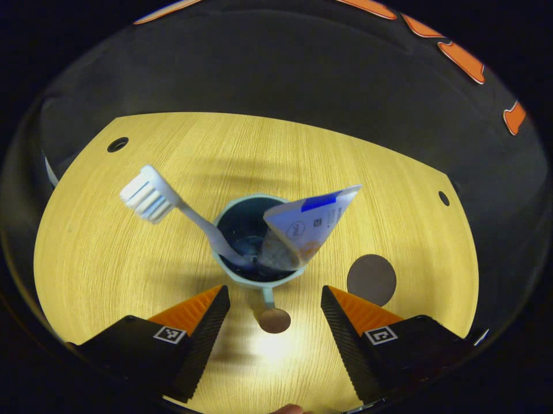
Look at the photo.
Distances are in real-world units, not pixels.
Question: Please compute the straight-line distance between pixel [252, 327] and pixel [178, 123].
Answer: about 47.0 cm

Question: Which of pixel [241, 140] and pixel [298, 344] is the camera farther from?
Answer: pixel [241, 140]

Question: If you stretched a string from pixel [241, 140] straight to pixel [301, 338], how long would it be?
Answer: about 40.0 cm

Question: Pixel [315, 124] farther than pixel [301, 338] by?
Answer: about 20.8 cm

